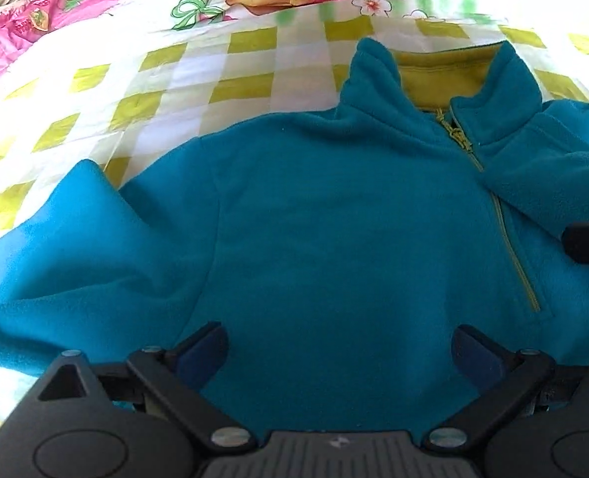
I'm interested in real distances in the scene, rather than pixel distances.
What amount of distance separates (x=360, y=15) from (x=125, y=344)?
414 mm

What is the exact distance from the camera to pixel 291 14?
39.5cm

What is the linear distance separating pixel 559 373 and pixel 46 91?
1.805ft

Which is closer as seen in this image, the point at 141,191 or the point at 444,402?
the point at 444,402

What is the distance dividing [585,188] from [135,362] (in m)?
0.214

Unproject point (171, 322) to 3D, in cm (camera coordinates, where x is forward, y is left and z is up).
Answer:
(16.4, 5.8, -3.8)

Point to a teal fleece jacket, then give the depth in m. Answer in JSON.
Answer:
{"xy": [335, 220], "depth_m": 0.200}

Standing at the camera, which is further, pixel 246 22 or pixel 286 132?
pixel 246 22

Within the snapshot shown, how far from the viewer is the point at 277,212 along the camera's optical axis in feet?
0.674

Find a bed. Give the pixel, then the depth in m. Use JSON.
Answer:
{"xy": [86, 106], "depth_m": 0.351}

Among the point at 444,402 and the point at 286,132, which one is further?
the point at 286,132

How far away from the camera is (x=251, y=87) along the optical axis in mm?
312

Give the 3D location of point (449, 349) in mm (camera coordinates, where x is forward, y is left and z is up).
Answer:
(152, -69, -51)

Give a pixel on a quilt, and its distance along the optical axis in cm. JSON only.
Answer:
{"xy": [255, 61], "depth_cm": 34.6}

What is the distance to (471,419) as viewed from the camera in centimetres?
6.1

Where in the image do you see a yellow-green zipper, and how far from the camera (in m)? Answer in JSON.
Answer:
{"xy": [508, 239], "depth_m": 0.181}

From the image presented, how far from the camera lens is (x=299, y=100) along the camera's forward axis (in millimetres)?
287

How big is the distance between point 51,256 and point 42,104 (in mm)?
292

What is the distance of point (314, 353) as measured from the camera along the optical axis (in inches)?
6.17

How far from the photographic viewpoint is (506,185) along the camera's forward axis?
19.2 centimetres

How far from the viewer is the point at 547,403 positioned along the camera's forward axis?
7.4 centimetres
